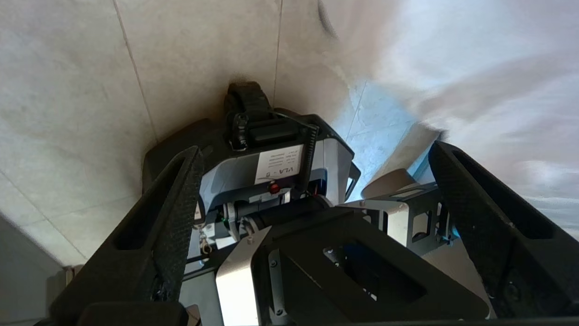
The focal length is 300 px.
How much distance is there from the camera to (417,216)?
1.875 ft

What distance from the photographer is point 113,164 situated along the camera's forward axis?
69.5 centimetres

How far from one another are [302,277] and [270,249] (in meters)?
0.064

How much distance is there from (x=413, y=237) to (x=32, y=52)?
29.02 inches

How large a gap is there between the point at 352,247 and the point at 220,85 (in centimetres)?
45.3

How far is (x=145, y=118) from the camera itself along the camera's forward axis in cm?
65.6

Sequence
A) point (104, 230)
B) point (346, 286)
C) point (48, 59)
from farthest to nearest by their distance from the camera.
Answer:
point (104, 230) → point (48, 59) → point (346, 286)

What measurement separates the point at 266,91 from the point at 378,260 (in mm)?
492

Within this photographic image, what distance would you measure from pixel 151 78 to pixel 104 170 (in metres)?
0.254

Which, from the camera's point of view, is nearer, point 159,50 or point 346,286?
point 346,286

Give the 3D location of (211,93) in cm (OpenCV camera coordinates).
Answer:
(-17.5, -15.5, 68.3)

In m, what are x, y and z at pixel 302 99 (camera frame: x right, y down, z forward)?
(0.032, -0.169, 0.811)

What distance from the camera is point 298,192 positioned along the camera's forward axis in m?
0.627

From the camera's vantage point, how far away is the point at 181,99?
661 mm

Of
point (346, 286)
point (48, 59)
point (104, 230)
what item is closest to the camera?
point (346, 286)

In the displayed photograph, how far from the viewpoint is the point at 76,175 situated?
67.1 centimetres

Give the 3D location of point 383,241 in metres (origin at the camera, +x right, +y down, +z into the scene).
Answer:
(0.133, 0.111, 0.428)

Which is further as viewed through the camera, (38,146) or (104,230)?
(104,230)

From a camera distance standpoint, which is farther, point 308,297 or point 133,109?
point 133,109

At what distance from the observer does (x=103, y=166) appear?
0.687 m

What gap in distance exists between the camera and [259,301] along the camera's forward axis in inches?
16.98

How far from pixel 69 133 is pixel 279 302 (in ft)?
1.710

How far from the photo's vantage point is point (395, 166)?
1.313 meters
